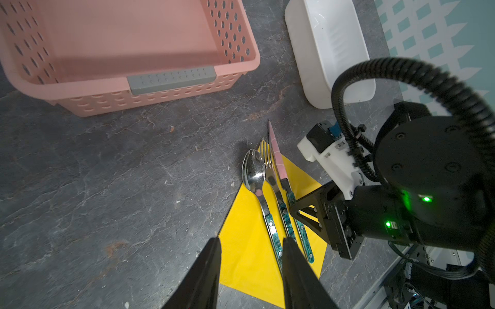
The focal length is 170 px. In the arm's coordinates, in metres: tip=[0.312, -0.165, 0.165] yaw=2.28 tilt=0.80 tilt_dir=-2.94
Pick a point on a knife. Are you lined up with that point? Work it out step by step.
Knife: at (274, 145)
Where the gripper would land if it went straight down: (196, 214)
Gap right in the picture ≈ 0.124 m
Gap up in the picture ≈ 0.100 m
Picture right, in the arm's axes = (cos(yaw), sin(yaw)) = (cos(2.28), sin(2.28)) = (-0.651, 0.759)
Picture up, in the arm's axes = (-sin(yaw), cos(yaw)) = (-0.759, -0.651)
Move = gap right * picture right + gap up * picture up = 0.124 * (-0.651, 0.759) + 0.100 * (-0.759, -0.651) = (-0.157, 0.029) m
Target = tip + move = (0.312, -0.165) + (-0.157, 0.029) = (0.155, -0.136) m
Distance to move = sqrt((-0.157)^2 + 0.029^2) = 0.160 m
Lined up (within 0.02 m)? 0.160 >= 0.02, so no
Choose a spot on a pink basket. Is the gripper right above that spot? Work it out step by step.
Pink basket: at (93, 56)
Where the gripper would land if it went straight down: (196, 214)
Gap right in the picture ≈ -0.129 m
Gap up in the picture ≈ 0.175 m
Picture right, in the arm's axes = (cos(yaw), sin(yaw)) = (cos(2.28), sin(2.28)) = (-0.651, 0.759)
Picture up, in the arm's axes = (-sin(yaw), cos(yaw)) = (-0.759, -0.651)
Move = gap right * picture right + gap up * picture up = -0.129 * (-0.651, 0.759) + 0.175 * (-0.759, -0.651) = (-0.049, -0.212) m
Target = tip + move = (0.312, -0.165) + (-0.049, -0.212) = (0.263, -0.377) m
Distance to move = sqrt((-0.049)^2 + (-0.212)^2) = 0.218 m
Lined up (within 0.02 m)? 0.218 >= 0.02, so no
